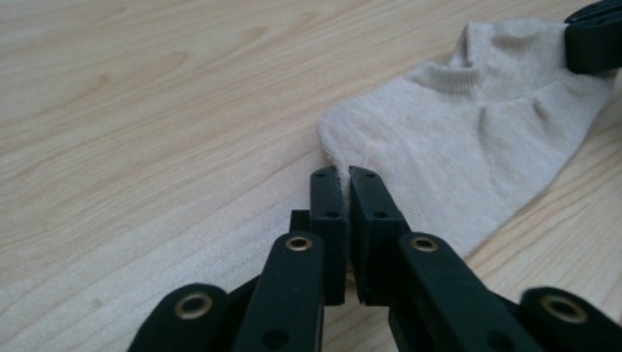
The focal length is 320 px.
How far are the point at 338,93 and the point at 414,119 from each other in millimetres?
42

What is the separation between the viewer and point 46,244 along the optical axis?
0.115 meters

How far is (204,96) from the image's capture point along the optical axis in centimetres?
16.0

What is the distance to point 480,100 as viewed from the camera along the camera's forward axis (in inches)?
6.00

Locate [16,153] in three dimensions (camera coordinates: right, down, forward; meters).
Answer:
(-0.127, -0.010, 0.137)

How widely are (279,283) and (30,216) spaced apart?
0.119 metres

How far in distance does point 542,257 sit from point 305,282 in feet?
0.349

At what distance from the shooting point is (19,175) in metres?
0.131

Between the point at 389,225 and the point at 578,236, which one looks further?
the point at 578,236

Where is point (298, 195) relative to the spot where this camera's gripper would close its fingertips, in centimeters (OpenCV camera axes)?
(-1.5, 0.0, 1.7)

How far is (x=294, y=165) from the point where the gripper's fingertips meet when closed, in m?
0.033

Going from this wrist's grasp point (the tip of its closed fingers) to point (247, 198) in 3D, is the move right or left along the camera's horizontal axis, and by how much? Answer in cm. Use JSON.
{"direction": "left", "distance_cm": 3.5}

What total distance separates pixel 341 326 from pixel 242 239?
1.82 inches

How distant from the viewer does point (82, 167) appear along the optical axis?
0.134 m

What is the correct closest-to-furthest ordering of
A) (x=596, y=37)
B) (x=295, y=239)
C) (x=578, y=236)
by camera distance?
1. (x=295, y=239)
2. (x=578, y=236)
3. (x=596, y=37)

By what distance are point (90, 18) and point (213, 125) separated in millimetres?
122

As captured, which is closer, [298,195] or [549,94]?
[298,195]

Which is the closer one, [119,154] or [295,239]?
[295,239]

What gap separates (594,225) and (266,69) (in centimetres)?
16.5

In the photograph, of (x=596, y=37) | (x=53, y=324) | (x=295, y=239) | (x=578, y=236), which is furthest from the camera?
(x=596, y=37)

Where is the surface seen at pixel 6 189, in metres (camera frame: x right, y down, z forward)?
(-0.122, 0.005, 0.127)

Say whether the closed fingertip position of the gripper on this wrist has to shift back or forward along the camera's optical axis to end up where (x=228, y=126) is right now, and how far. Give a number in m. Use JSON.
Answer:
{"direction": "forward", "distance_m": 0.036}

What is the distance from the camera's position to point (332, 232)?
0.259ft

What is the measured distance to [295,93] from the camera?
0.163 m

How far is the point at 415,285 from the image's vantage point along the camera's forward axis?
0.204ft

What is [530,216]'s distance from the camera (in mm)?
128

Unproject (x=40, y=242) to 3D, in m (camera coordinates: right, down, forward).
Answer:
(-0.099, 0.024, 0.116)
